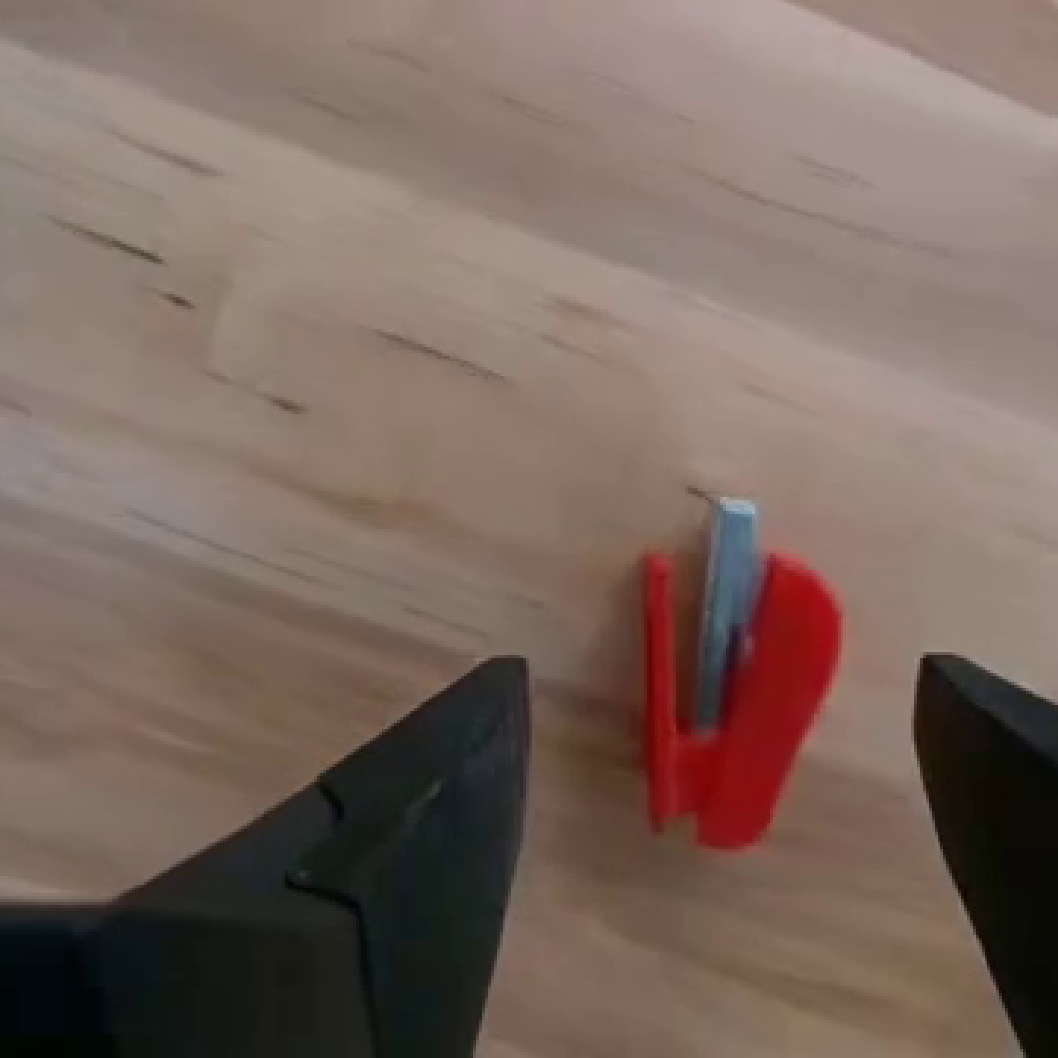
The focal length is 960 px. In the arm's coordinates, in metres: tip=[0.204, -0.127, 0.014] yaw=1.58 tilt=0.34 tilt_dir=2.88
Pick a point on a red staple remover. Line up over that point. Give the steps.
Red staple remover: at (718, 768)
Spot straight below the gripper: (710, 659)
Offset right in the picture ≈ 0.001 m
Offset up in the picture ≈ -0.015 m
Picture right, in the arm's axes = (cos(yaw), sin(yaw)) = (cos(1.58), sin(1.58)) = (-0.009, 1.000)
Picture up, in the arm's axes = (-sin(yaw), cos(yaw)) = (-1.000, -0.009)
Move = offset right × picture right + offset up × picture up = 0.001 × (-0.009, 1.000) + (-0.015) × (-1.000, -0.009) = (0.015, 0.001) m
New position = tip + move = (0.204, -0.127) + (0.015, 0.001) = (0.219, -0.126) m
Distance to move = √(0.015² + 0.001²) = 0.015 m
Lined up already (within 0.02 m)? 0.015 < 0.02, so yes
